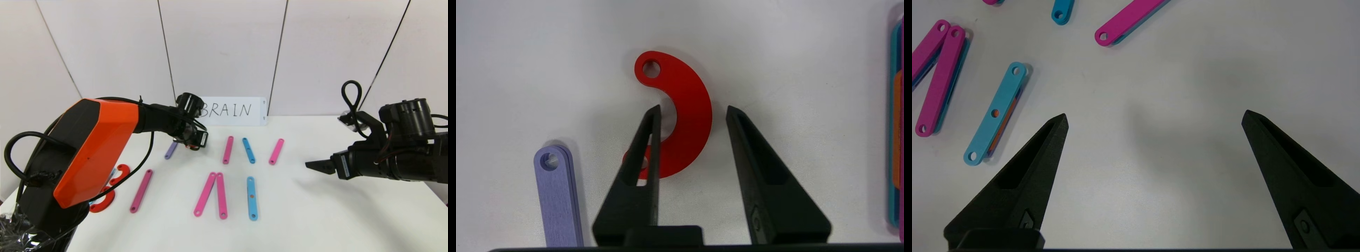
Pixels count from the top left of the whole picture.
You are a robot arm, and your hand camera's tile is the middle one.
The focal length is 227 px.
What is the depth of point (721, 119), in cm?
12.8
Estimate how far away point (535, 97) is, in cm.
12.9
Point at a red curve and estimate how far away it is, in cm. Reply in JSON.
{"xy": [683, 118], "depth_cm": 12.2}
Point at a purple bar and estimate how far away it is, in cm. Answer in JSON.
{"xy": [557, 199], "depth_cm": 12.5}
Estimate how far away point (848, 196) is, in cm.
12.9
